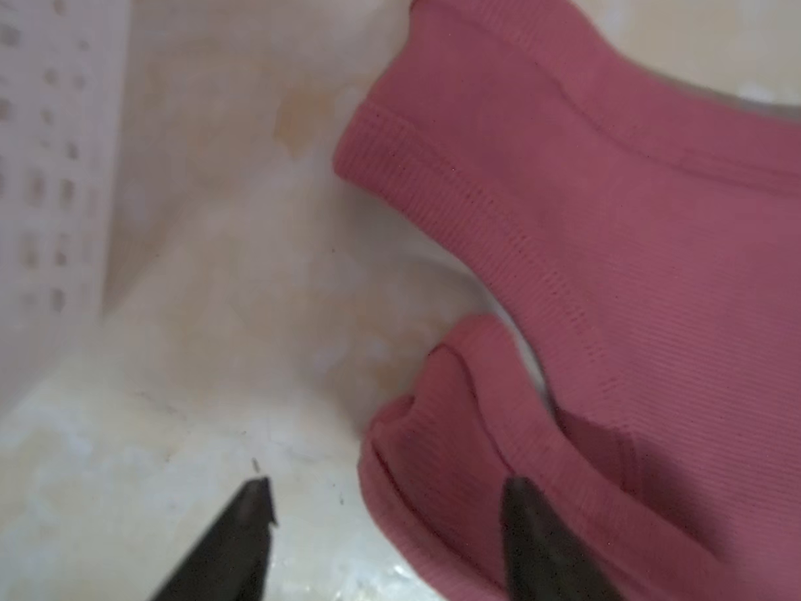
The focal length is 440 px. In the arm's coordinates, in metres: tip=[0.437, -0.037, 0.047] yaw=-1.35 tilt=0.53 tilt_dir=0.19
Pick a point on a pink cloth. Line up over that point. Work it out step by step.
Pink cloth: at (747, 277)
Going straight down, the gripper lands at: (377, 447)
Gap right in the image ≈ 0.110 m
Gap up in the image ≈ 0.047 m
Image right, in the arm's axes = (cos(yaw), sin(yaw)) = (cos(-1.35), sin(-1.35)) = (0.219, -0.976)
Image up, in the arm's axes = (-sin(yaw), cos(yaw)) = (0.976, 0.219)
Move = gap right × image right + gap up × image up = 0.110 × (0.219, -0.976) + 0.047 × (0.976, 0.219) = (0.070, -0.097) m
New position = tip + move = (0.437, -0.037) + (0.070, -0.097) = (0.507, -0.134) m
Length of the move = √(0.070² + (-0.097)²) = 0.120 m
Lined up already (within 0.02 m)? 0.120 ≥ 0.02, so no
